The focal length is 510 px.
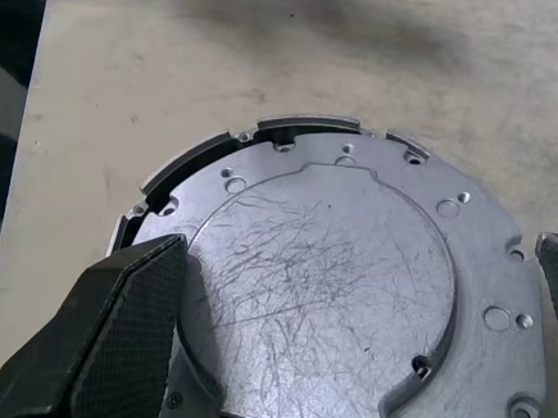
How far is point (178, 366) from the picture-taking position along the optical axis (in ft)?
0.307

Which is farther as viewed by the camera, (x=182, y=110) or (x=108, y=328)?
(x=182, y=110)

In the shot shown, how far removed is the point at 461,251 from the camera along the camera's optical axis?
97mm

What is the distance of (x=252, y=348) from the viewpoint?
0.298 feet

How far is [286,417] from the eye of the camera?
0.082 metres

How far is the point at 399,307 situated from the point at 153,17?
172 millimetres

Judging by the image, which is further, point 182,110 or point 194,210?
point 182,110

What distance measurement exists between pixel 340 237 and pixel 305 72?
0.326ft

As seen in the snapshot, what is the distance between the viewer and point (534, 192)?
0.144 meters

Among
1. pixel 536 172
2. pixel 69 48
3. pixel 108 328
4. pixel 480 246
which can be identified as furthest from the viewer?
pixel 69 48

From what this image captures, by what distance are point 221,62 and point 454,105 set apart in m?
0.087

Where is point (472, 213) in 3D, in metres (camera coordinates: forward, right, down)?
(0.103, 0.040, 0.001)

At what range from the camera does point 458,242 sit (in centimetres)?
9.9

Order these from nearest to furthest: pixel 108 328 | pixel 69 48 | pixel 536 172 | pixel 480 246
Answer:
pixel 108 328, pixel 480 246, pixel 536 172, pixel 69 48

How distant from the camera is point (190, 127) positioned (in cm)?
17.8

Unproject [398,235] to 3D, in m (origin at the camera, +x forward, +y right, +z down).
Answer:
(0.099, 0.023, 0.005)

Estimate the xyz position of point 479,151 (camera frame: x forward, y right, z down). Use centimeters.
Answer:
(15.4, 6.2, -1.8)

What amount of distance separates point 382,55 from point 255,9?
5.9 centimetres

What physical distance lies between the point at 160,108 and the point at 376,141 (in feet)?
0.315

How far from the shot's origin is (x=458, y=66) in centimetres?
17.3

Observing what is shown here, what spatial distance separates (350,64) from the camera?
0.181m

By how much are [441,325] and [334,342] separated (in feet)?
0.063

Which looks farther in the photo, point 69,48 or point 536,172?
point 69,48
